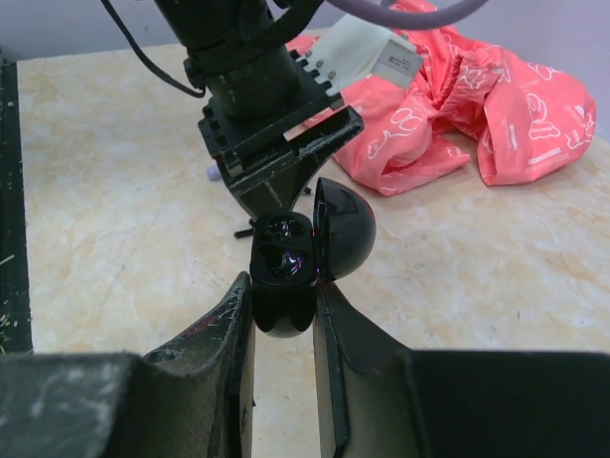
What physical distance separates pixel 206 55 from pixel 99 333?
0.692 ft

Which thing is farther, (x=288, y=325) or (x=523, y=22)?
(x=523, y=22)

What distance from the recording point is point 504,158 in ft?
1.391

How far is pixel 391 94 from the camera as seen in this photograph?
0.416 m

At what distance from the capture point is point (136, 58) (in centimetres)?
55.8

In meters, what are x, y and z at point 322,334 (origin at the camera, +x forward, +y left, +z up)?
(0.107, -0.005, -0.029)

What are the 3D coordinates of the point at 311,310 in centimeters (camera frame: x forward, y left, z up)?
(12.4, -0.2, -2.6)

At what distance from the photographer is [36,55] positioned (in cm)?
58.8

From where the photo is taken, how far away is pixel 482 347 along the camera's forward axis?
0.309m

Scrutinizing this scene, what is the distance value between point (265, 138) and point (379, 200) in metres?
0.195

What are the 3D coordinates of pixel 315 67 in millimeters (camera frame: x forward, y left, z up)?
(264, -7, 110)

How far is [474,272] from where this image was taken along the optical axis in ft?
1.175

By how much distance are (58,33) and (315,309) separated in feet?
2.229

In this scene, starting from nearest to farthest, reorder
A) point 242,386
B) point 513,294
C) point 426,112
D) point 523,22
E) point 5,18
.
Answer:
point 242,386, point 513,294, point 426,112, point 5,18, point 523,22

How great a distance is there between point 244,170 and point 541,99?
1.334 ft

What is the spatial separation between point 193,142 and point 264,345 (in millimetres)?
259

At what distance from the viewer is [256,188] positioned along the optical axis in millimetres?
268

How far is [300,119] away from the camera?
9.70 inches

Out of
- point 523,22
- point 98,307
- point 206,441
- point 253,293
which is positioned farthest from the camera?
point 523,22

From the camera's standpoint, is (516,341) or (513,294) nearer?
(516,341)

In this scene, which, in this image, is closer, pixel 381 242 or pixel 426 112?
pixel 381 242

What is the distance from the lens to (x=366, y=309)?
321 millimetres

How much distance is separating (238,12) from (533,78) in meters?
0.420
